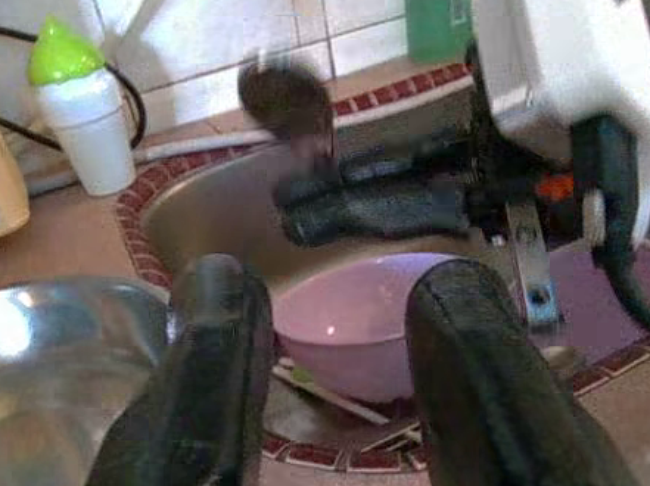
Checking point (x=212, y=259) against point (x=638, y=416), the one with less depth is point (x=212, y=259).
Between point (x=137, y=114) and point (x=201, y=382), the one that comes first in depth is point (x=201, y=382).
The straight-line distance between point (x=409, y=74) and point (x=137, y=114) is 0.241 m.
The range from the camera to point (x=409, y=74) is 0.544 m.
Going straight from point (x=64, y=92) to point (x=201, y=382) covers 0.351 m.
Along the optical axis, point (x=64, y=92) lies beyond point (x=413, y=317) by 0.266 m.
